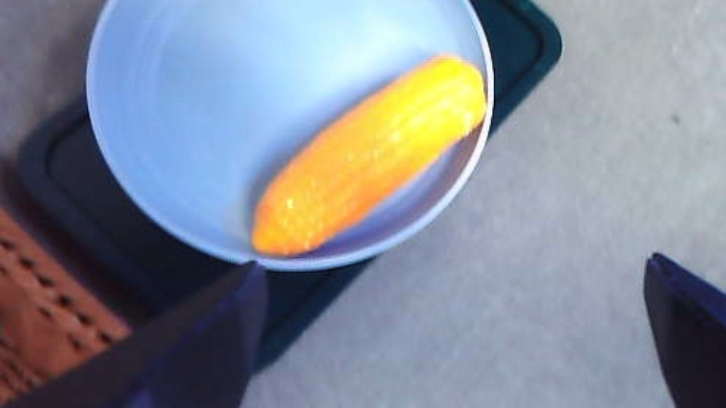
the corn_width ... 46mm
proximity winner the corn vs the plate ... the corn
